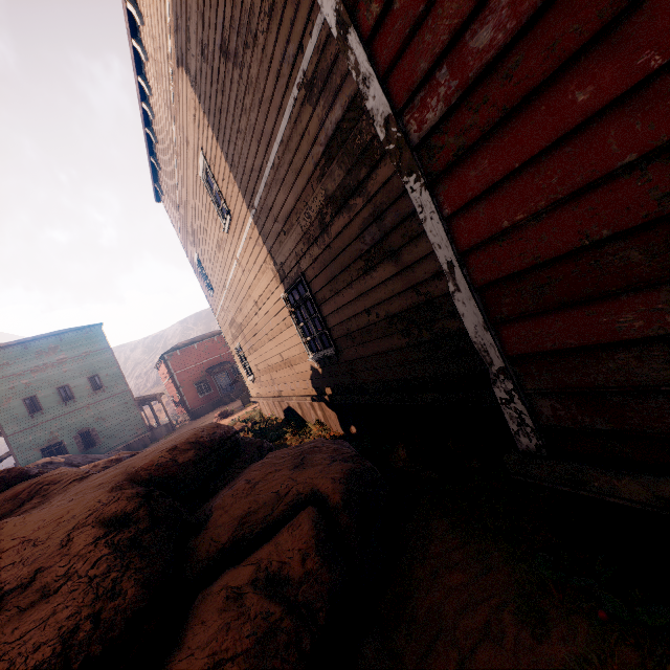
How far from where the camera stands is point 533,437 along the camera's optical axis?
1925 mm

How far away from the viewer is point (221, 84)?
567cm

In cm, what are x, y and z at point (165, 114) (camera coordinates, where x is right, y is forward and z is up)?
(-470, 930, 612)

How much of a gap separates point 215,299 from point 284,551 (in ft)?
41.0

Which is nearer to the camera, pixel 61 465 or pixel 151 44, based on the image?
pixel 151 44

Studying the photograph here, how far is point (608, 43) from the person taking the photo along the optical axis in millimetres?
1103

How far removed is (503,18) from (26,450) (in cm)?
3274

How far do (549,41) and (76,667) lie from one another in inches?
139

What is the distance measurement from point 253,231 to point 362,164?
4.07 metres

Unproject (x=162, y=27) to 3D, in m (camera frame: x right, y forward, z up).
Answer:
(-3.58, 6.96, 6.39)

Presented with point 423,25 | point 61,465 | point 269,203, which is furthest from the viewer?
point 61,465

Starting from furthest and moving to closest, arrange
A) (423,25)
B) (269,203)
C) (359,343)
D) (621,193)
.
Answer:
(269,203), (359,343), (423,25), (621,193)

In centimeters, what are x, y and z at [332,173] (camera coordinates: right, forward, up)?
(-3, 406, 196)

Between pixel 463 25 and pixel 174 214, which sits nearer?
pixel 463 25

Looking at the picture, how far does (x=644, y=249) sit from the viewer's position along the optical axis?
122 cm

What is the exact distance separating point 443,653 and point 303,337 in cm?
549

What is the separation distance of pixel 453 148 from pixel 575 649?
9.18ft

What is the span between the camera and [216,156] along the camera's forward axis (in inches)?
286

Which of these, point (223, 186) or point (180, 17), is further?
point (223, 186)

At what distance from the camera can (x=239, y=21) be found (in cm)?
449

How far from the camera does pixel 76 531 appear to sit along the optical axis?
2.65 metres

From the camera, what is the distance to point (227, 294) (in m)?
11.5

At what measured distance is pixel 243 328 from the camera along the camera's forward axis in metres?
11.4
